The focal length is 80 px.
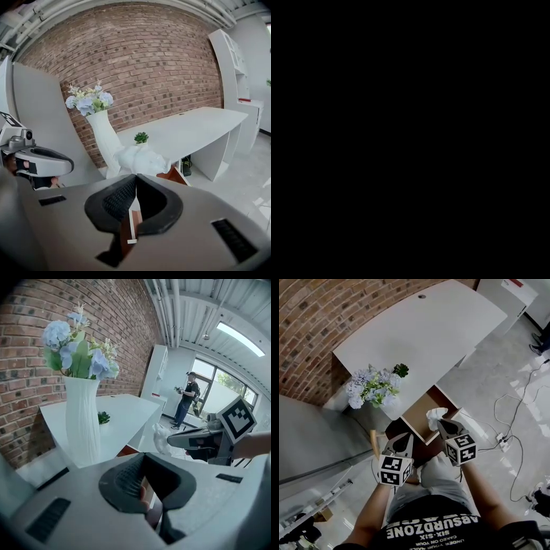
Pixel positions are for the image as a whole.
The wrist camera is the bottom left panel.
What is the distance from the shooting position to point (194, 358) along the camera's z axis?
6.954 feet

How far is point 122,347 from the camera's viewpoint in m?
0.831

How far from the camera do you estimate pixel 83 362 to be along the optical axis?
10.2 centimetres

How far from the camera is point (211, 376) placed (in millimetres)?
2151

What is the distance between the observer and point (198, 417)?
8.559 feet

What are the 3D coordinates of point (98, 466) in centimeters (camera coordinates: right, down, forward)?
(-3.9, 5.4, 7.2)

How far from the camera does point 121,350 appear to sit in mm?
839

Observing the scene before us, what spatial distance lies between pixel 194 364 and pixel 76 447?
12.443 feet

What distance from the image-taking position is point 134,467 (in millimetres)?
81

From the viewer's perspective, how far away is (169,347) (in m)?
2.315

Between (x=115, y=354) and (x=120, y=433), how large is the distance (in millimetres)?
330

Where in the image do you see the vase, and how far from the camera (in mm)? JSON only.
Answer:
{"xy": [82, 421], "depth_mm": 157}

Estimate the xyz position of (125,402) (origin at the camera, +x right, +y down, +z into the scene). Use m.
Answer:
(-0.111, -0.135, 0.899)

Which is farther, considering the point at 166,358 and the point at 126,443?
the point at 166,358

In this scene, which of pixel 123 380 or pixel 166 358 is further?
pixel 166 358

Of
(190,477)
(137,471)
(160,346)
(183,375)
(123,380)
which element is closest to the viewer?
(190,477)

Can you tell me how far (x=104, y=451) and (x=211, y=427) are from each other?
0.329 m

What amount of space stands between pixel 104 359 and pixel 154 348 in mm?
1984
